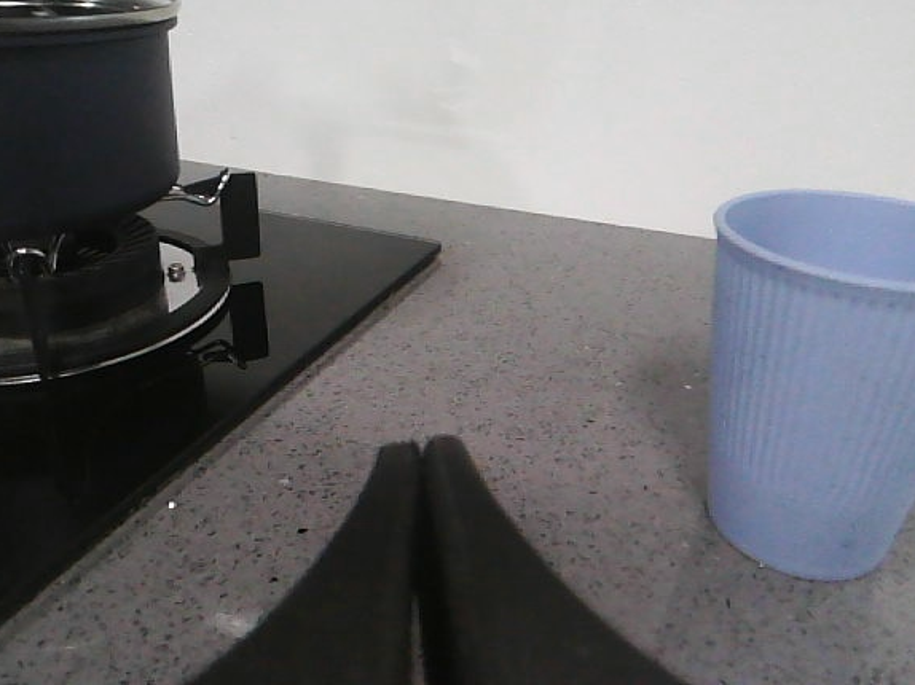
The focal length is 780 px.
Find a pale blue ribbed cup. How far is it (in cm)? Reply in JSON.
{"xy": [823, 359], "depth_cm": 20.8}
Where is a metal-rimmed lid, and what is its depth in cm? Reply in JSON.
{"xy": [125, 3], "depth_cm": 34.6}
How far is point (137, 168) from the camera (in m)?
0.357
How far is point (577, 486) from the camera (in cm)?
28.9
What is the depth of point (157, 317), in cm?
37.9
